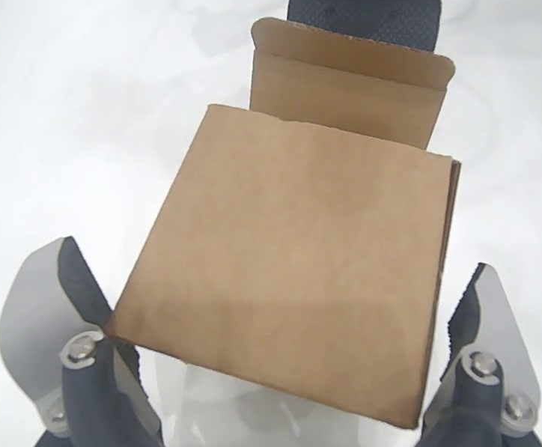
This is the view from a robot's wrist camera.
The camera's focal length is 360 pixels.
* **measured depth of the carton at (301, 198) (inches):** 4
* **measured depth of the surface at (342, 314) (inches):** 4
* **the surface at (57, 419) camera depth (inches):** 3
